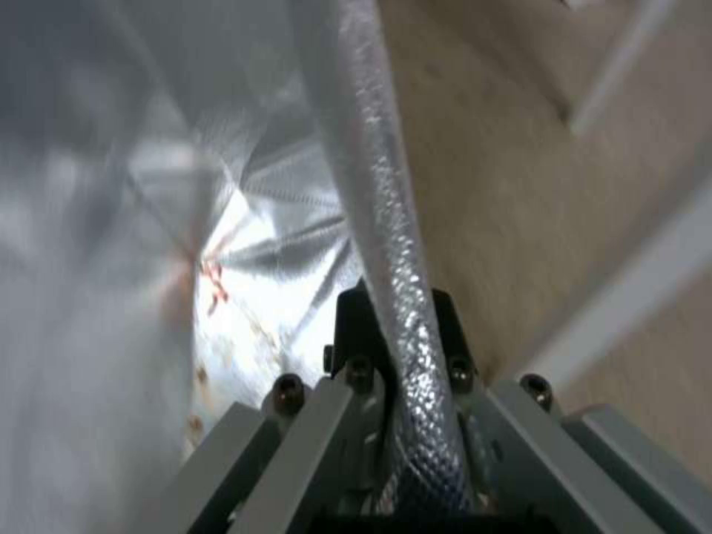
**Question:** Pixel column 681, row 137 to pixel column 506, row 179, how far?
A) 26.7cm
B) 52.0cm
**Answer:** B

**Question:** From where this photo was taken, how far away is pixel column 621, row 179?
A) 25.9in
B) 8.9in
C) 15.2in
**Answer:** A

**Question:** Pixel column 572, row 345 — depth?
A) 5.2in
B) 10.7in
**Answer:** B

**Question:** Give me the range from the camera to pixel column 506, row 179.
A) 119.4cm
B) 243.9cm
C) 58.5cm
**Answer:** C

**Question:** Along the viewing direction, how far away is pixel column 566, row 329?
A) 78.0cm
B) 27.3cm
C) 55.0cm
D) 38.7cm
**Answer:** B

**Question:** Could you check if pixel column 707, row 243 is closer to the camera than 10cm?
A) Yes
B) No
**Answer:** B

